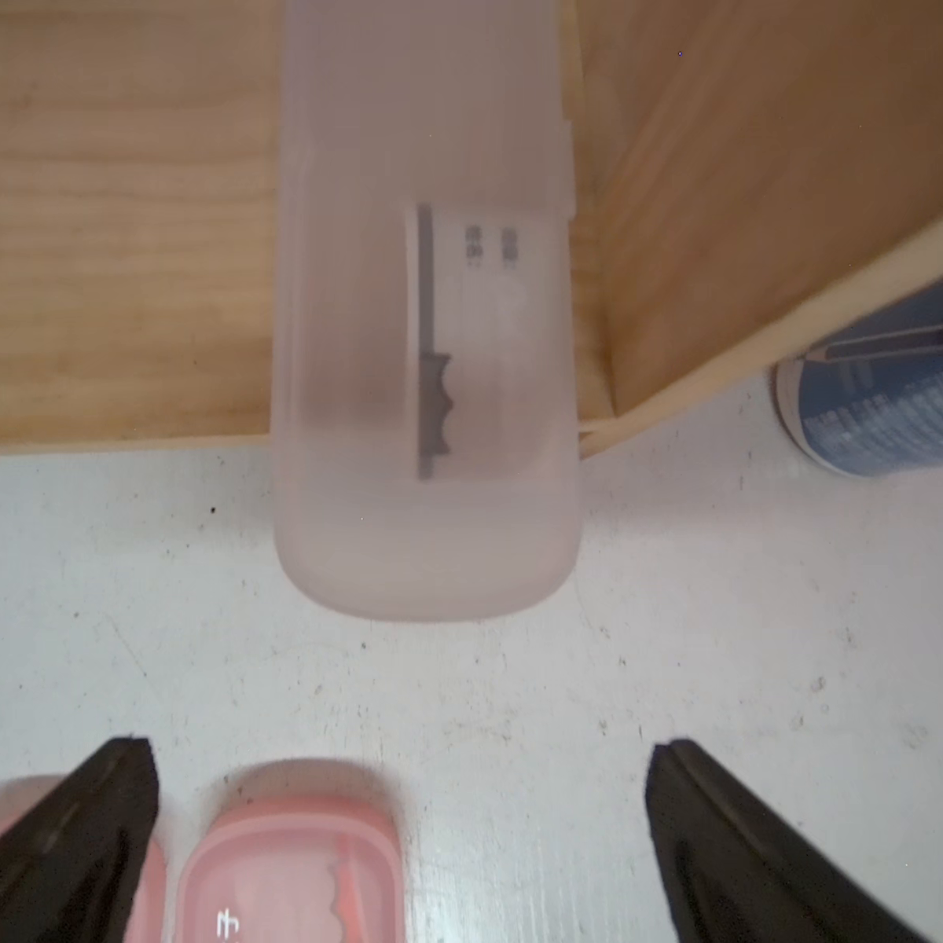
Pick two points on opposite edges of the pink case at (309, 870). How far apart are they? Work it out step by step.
Physical size ≈ 7.2 cm
Edges: (184, 870), (401, 870)
Apparent size = 401 − 184 = 217 px
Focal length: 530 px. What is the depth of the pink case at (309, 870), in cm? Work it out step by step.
Distance = focal length × physical size / apparent size = 530 × 7.2 / 217 = 17.6 cm
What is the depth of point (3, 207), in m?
0.148
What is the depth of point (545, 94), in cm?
13.9
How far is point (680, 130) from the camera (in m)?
0.107
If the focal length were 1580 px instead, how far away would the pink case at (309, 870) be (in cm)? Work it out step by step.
Distance = focal length × physical size / apparent size = 1580 × 7.2 / 217 = 52.4 cm
